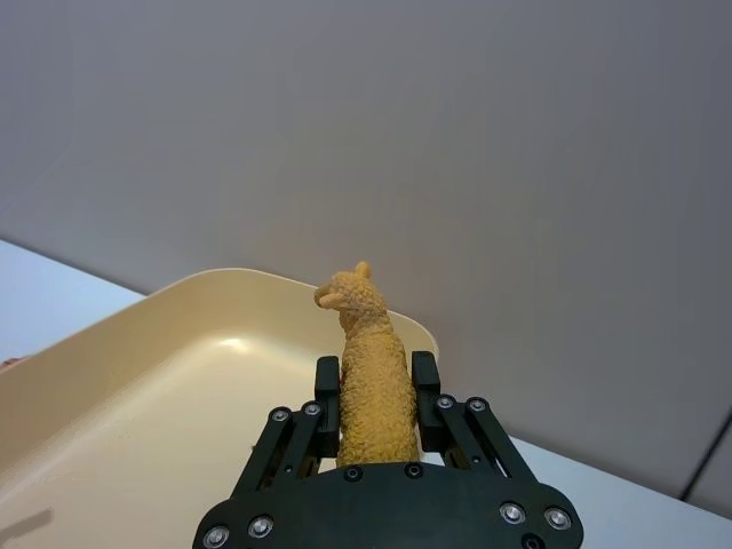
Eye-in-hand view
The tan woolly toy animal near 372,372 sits 16.2 cm from the camera.
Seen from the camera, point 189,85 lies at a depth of 37.3 cm.
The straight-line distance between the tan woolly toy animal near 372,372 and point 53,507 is 27.4 cm.
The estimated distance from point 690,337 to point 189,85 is 41.4 cm.
